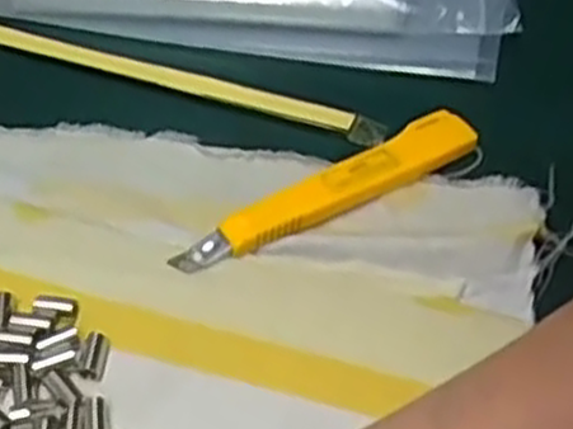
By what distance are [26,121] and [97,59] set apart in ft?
0.161

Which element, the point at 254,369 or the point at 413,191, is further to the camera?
the point at 413,191

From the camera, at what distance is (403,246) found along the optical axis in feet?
1.138

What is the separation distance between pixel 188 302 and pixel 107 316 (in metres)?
0.029

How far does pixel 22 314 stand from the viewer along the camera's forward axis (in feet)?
1.081

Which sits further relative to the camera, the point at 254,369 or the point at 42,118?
the point at 42,118

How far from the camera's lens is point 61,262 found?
0.347 metres

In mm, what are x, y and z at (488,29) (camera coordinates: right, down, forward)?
(90, -82, 428)

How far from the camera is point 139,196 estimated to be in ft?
1.226

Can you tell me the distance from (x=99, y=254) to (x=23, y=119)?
84mm

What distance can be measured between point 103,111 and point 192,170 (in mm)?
51

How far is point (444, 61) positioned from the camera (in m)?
0.426

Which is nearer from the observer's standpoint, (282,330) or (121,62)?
(282,330)

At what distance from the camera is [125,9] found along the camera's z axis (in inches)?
17.67

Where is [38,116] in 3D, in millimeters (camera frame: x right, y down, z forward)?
(-105, -42, 401)

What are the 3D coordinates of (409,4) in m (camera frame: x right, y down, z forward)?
(0.056, -0.096, 0.437)

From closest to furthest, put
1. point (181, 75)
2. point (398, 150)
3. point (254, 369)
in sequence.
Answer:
point (254, 369) → point (398, 150) → point (181, 75)

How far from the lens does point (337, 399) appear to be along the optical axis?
0.314m

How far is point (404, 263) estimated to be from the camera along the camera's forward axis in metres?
0.346

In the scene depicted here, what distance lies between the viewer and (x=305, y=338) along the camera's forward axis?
0.330 metres

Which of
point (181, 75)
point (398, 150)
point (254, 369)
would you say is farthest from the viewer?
point (181, 75)

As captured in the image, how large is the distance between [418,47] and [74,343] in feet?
0.680

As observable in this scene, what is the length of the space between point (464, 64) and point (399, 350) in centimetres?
15.3
